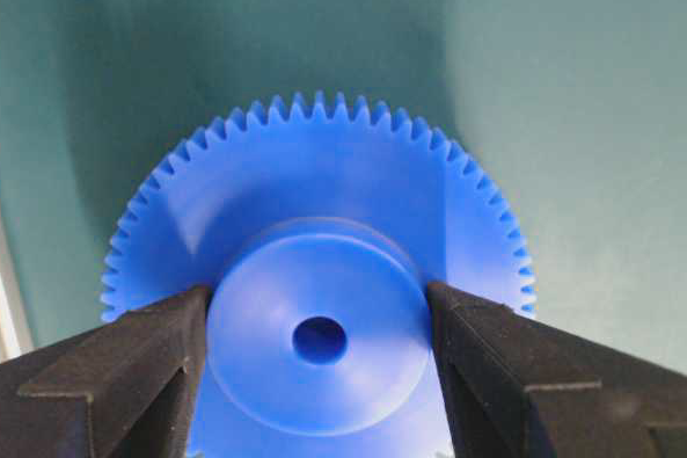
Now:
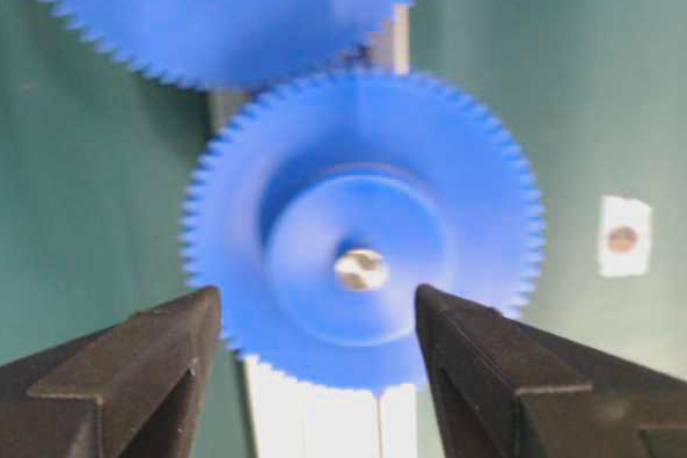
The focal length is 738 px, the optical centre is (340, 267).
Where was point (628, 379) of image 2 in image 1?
on the gripper
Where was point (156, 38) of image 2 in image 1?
out of view
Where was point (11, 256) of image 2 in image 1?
out of view
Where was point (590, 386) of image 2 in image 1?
on the gripper
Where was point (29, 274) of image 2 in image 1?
out of view
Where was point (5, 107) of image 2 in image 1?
out of view
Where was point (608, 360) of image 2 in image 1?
on the gripper
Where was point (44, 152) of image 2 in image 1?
out of view
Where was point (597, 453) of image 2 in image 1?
on the gripper
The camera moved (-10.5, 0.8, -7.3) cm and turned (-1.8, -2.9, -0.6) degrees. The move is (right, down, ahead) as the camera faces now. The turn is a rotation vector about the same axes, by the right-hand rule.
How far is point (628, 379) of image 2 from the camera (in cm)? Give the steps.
In image 1: it moves with the camera, so can't triangulate
Depth ≈ 9.6 cm
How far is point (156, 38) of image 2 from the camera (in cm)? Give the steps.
In image 1: out of view, so can't triangulate
Depth ≈ 20.7 cm
